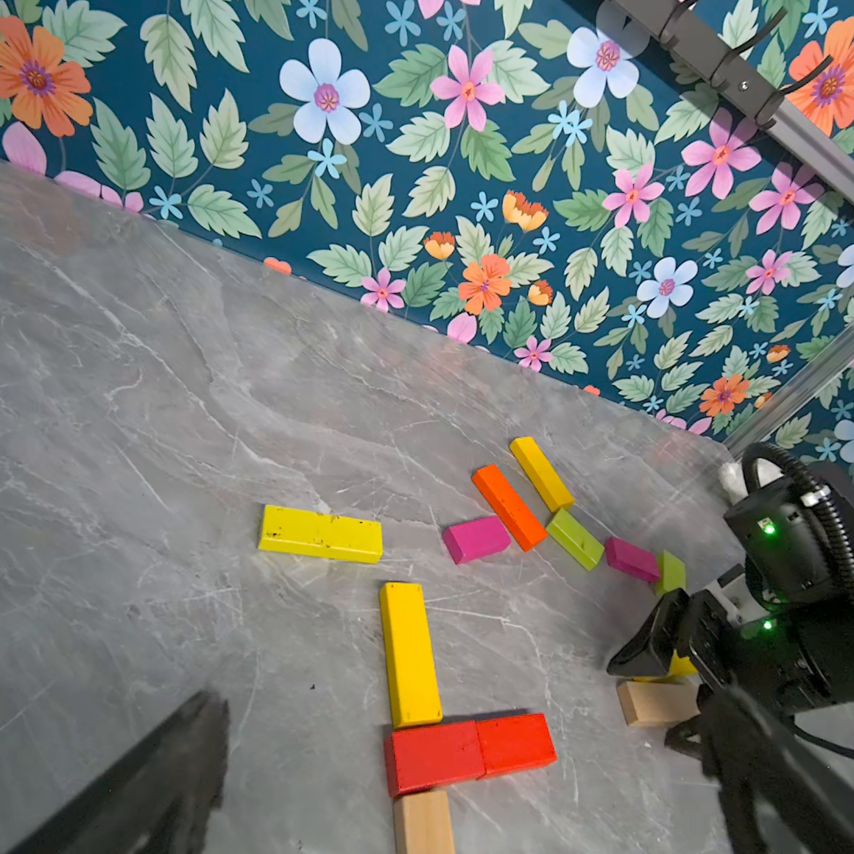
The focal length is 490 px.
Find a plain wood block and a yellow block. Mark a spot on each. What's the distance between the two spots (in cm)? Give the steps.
Plain wood block: at (420, 812), depth ≈ 28.0 cm
Yellow block: at (415, 699), depth ≈ 32.0 cm
Offset across the image ≈ 4.1 cm
Depth offset = 32.0 − 28.0 = 4.0 cm
Straight-line distance = √(offset across the image² + depth offset²) = √(4.1² + 4.0²) = 5.7 cm
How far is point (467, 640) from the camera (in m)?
0.38
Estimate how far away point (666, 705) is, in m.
0.42
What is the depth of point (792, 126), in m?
0.55
